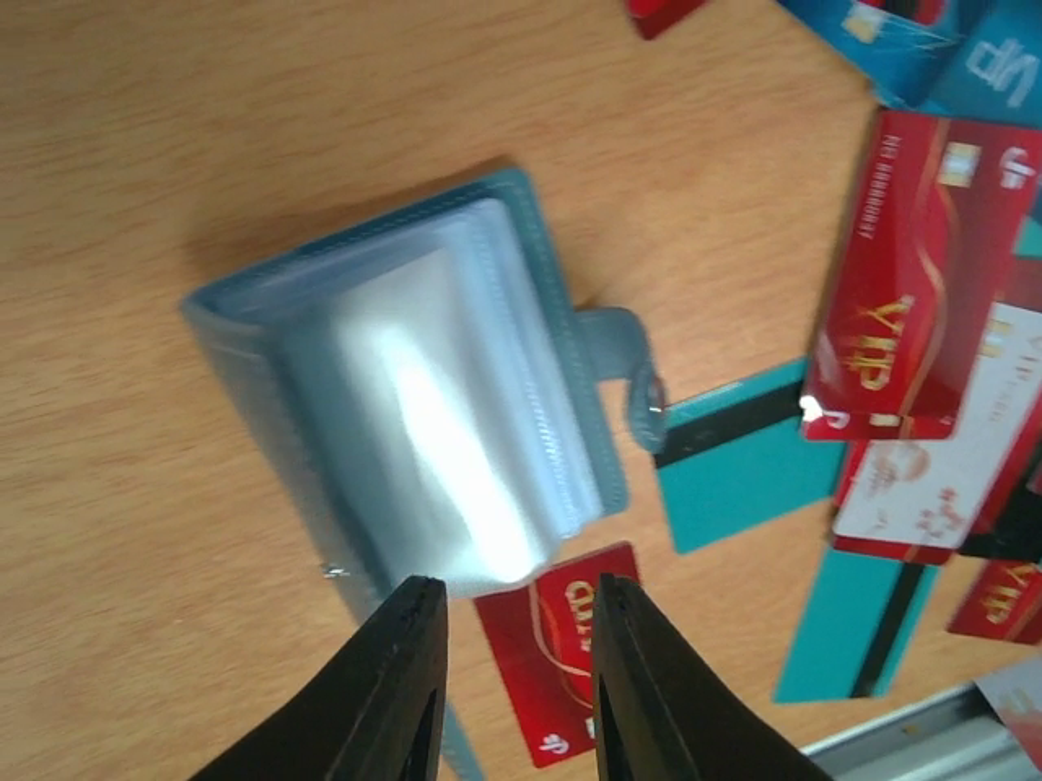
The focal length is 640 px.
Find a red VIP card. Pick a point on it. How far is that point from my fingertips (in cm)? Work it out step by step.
Where the fingertips would meet: pixel (520, 611), depth ~ 9.5 cm
Red VIP card: pixel (946, 194), depth ~ 17.7 cm
Forward = object depth - fingertip depth = 17.7 - 9.5 = 8.2 cm
Right of the fingertips ~ 12.0 cm
Down from the fingertips ~ -8.7 cm
Straight-line distance = sqrt(forward**2 + right**2 + down**2) = sqrt(8.2**2 + 12.0**2 + (-8.7)**2) = 16.9 cm
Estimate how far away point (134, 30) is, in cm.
13.1
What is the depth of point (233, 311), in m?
0.143
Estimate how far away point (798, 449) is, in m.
0.203
